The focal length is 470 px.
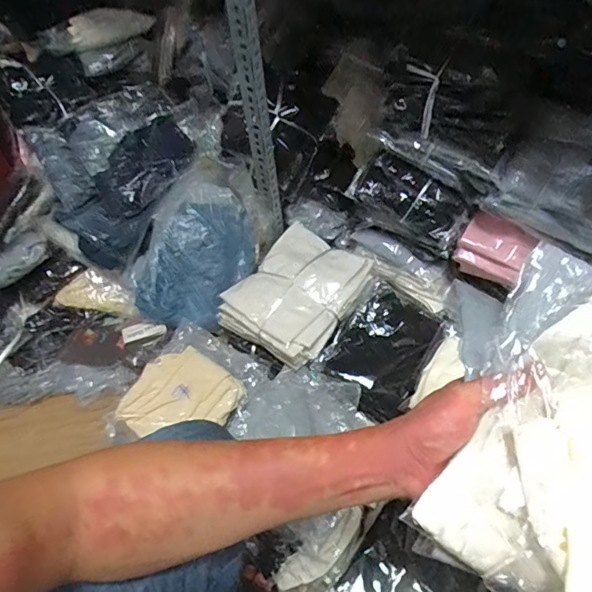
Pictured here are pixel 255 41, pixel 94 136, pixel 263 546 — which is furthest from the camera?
pixel 94 136

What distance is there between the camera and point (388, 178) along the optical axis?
0.86 metres

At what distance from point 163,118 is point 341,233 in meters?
0.50

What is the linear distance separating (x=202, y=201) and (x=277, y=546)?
0.68 metres

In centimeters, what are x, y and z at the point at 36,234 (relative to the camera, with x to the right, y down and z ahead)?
(-56.6, -13.4, 102.3)

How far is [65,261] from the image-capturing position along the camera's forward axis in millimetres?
1024

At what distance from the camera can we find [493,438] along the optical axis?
0.35 metres

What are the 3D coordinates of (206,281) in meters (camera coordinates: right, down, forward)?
(-0.194, -0.031, 1.021)

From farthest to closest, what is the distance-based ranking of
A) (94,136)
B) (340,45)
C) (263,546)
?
(94,136) → (340,45) → (263,546)

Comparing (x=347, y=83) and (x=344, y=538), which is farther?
(x=347, y=83)

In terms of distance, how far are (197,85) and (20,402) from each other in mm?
785

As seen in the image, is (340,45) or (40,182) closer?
(340,45)

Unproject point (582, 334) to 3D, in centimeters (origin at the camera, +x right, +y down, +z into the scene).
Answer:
(21.3, 2.9, 34.8)

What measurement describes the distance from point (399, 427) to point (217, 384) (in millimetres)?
512

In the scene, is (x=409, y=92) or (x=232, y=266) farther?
(x=232, y=266)

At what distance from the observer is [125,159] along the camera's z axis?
3.261 ft

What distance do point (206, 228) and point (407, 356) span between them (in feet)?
1.62

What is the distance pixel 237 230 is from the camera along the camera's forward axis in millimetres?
1043

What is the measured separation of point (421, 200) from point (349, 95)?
1.012 feet

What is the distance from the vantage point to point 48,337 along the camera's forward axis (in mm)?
1026

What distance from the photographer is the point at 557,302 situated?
0.37 meters

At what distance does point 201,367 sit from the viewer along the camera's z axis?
33.17 inches

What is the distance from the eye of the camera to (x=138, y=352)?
98.3cm
